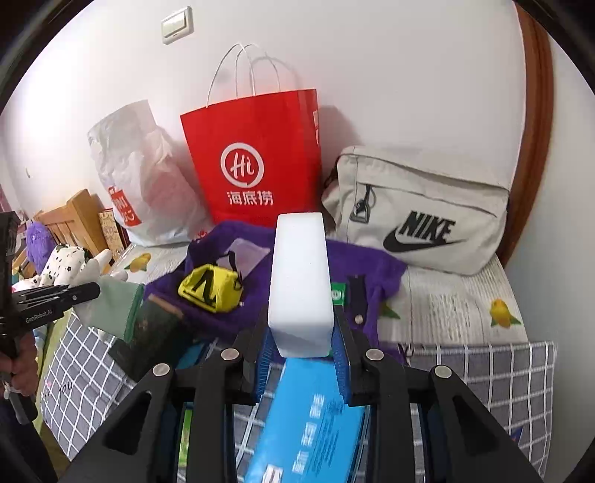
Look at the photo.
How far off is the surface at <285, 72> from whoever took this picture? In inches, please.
Somewhere near 13.7 in.

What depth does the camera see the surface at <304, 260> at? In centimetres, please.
It's about 11.5 cm away.

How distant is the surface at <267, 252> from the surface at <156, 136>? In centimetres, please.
Roughly 32.9 cm in a straight line.

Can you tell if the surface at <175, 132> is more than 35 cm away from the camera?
Yes.

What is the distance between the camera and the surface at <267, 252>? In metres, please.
Roughly 0.407 m.

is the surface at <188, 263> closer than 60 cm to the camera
Yes.

